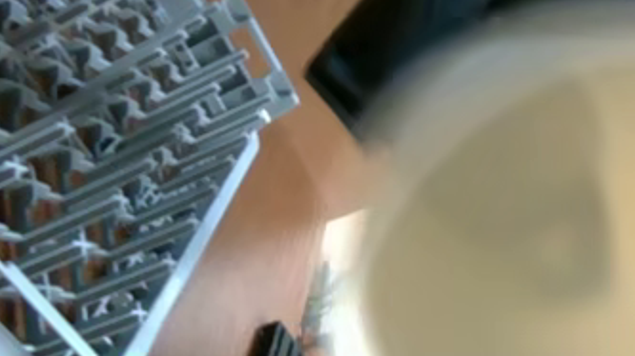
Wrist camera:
From where this photo was taken, how far away is the surface at 121,227?
Answer: 534 mm
What's the z-distance of the surface at 119,339 from the camera?
Answer: 431 mm
quick q: the surface at 164,290 under 730 mm from the cam? Reply YES or NO.
Answer: YES
What's the z-distance of the surface at 218,208 from the camera?
Answer: 585 mm
